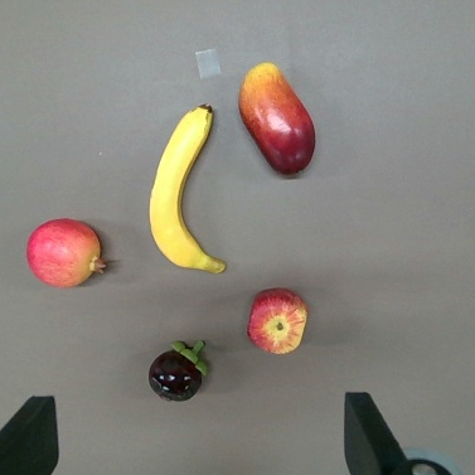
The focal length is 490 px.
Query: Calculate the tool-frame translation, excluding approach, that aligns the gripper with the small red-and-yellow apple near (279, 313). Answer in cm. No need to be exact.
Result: 6 to the right, then 7 down
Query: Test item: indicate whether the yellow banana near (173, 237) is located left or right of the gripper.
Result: left
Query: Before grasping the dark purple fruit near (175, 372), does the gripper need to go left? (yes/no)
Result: yes
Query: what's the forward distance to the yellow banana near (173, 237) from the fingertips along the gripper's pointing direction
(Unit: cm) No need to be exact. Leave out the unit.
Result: 38
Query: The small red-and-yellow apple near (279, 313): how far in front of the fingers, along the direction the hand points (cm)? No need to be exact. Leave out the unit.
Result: 35
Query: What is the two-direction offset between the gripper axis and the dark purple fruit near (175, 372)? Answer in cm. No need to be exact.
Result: 6 to the left, then 14 down
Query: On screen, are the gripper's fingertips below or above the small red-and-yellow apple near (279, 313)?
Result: below
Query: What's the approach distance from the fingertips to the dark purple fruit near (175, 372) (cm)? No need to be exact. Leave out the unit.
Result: 37
